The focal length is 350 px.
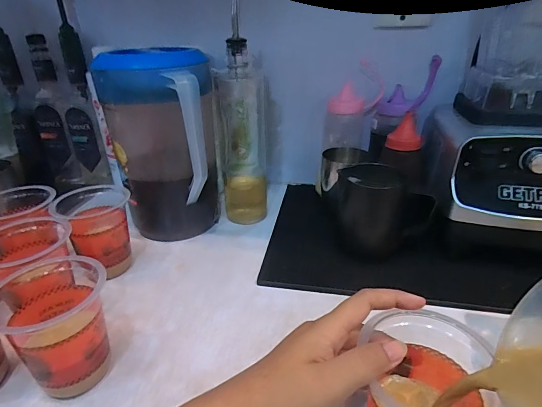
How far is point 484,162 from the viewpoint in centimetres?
42.9

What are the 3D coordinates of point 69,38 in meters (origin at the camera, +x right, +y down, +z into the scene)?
(-0.366, -0.300, 0.631)

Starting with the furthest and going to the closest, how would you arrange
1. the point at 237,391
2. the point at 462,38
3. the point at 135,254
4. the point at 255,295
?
the point at 462,38, the point at 135,254, the point at 255,295, the point at 237,391

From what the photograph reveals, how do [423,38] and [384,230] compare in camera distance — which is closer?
[384,230]

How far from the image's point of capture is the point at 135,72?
1.490 ft

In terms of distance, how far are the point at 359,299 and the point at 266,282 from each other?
20.6cm

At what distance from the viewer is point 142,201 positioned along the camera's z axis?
20.79 inches

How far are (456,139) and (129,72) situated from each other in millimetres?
426

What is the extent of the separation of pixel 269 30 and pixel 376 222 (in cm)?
37.7

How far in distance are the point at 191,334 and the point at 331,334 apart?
0.19 m

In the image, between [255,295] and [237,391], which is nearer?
[237,391]

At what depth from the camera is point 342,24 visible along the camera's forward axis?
0.58m

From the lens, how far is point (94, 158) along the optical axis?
696 millimetres

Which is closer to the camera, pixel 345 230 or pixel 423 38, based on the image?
pixel 345 230

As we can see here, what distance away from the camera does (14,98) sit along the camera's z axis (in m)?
0.69

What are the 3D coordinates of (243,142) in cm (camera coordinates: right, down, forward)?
(-4.7, -10.5, 60.0)

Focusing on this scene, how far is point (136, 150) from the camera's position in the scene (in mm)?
487

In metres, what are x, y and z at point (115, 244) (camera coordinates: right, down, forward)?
(-0.198, 0.053, 0.445)

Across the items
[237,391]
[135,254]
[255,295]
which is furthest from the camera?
[135,254]

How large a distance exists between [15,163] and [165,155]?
38.2 centimetres

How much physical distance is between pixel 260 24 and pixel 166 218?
36.3cm

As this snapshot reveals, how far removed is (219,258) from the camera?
492 millimetres

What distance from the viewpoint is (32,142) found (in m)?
0.73
